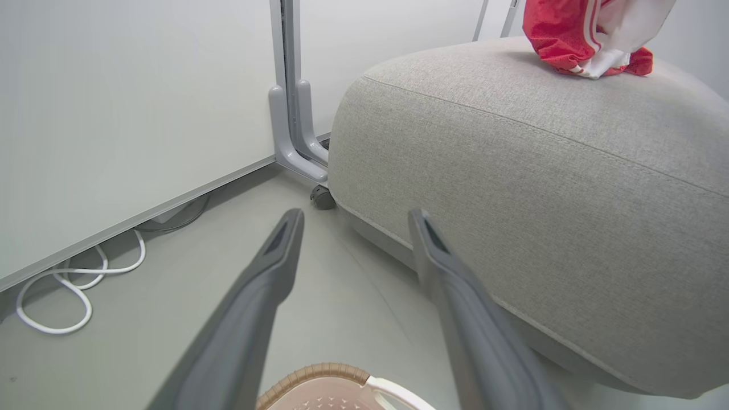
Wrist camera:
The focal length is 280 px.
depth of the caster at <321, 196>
65.1 cm
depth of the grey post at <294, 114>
69.4 cm
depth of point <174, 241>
54.7 cm
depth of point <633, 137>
25.1 cm
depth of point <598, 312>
27.9 cm
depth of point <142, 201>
48.5 cm
